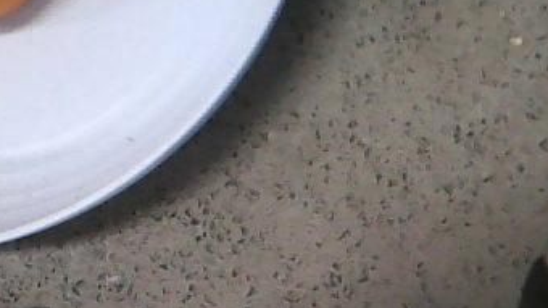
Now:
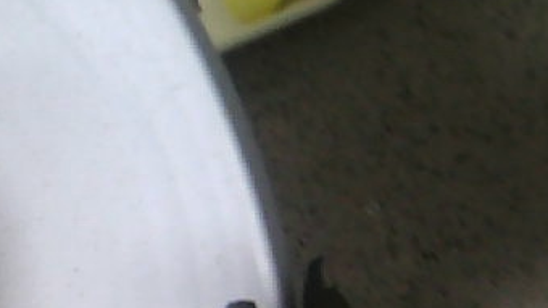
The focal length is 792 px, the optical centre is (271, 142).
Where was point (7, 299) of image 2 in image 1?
out of view
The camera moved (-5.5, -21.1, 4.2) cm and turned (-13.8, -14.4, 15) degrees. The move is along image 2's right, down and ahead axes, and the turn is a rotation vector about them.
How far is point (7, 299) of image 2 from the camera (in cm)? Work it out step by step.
Match in image 1: out of view, so can't triangulate
Estimated depth ≈ 15.5 cm
